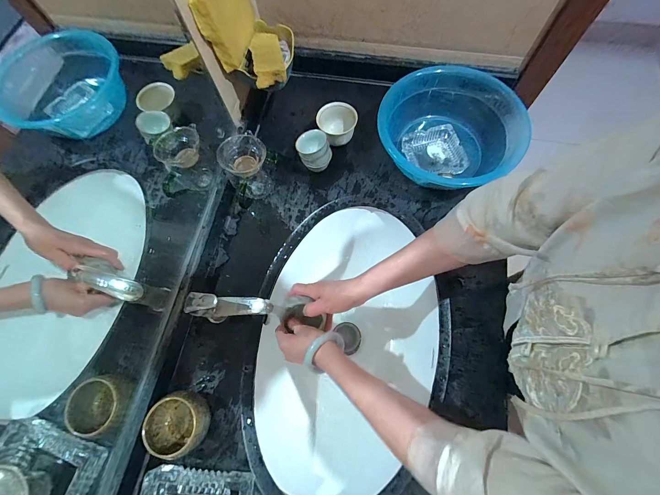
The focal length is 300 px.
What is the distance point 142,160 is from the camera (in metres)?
0.637

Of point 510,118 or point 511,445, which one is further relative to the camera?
point 510,118

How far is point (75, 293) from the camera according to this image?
50.9 centimetres

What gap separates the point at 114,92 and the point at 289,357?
71.8cm

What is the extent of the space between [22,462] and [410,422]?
563mm

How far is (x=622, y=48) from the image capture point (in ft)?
5.322

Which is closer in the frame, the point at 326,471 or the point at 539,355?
the point at 539,355

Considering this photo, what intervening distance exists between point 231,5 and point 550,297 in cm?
59.4

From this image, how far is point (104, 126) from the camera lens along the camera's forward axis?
26.37 inches

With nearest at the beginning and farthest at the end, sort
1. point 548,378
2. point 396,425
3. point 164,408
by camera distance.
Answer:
point 548,378 → point 396,425 → point 164,408

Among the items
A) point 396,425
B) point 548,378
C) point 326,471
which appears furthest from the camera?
point 326,471

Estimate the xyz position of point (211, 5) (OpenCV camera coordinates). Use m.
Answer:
(-0.169, -0.346, 0.421)

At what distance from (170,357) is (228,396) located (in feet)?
0.366

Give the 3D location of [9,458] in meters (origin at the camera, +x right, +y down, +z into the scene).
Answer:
(-0.468, 0.307, 0.431)

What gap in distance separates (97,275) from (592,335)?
23.84 inches

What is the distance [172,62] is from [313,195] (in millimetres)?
326

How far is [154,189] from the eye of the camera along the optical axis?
613 millimetres

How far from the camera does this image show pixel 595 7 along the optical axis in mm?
509

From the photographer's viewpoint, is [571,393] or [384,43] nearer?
[571,393]

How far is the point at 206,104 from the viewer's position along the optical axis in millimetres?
653

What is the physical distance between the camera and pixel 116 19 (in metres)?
0.653

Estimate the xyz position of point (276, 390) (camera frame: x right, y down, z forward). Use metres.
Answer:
(-0.118, 0.315, 0.651)

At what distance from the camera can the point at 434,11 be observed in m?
0.561
